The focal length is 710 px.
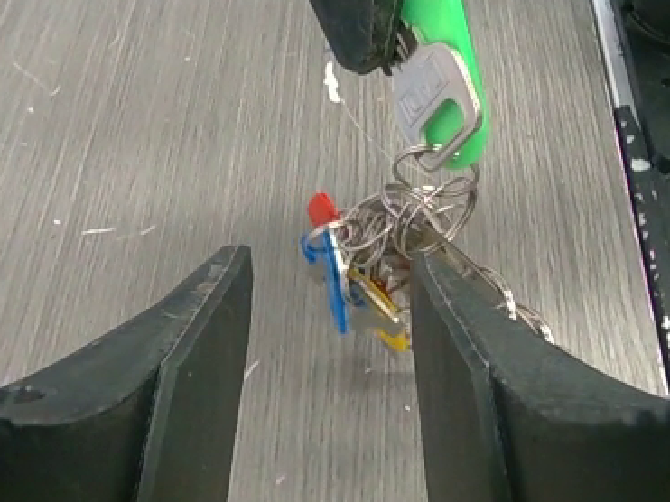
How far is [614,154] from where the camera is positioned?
35.3 centimetres

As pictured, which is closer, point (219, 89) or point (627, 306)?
point (627, 306)

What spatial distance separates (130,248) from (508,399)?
310 mm

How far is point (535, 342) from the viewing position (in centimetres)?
9.6

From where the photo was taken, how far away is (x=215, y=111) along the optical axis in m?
0.395

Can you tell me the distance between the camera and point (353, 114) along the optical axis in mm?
384

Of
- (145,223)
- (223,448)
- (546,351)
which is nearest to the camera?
(546,351)

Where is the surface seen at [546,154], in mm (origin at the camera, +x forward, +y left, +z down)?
(358, -108, -50)

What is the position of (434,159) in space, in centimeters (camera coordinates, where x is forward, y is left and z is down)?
(13.7, -1.9, -1.8)

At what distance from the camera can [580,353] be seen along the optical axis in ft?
1.007

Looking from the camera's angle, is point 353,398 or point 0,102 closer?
point 353,398

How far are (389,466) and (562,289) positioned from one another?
0.360ft

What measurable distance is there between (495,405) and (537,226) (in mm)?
277

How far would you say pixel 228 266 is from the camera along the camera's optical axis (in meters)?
0.128

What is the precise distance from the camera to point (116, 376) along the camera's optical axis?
8.1cm

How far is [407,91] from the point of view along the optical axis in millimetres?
139

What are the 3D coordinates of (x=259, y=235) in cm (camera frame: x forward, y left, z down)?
(35.3, 3.7, -0.8)

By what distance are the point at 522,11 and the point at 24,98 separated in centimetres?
30.3

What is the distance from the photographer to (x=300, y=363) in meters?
0.318

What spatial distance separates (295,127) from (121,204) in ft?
0.331

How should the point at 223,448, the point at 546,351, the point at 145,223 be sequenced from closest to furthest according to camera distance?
the point at 546,351
the point at 223,448
the point at 145,223

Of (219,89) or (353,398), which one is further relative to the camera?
(219,89)

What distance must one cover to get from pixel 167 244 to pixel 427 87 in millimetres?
246
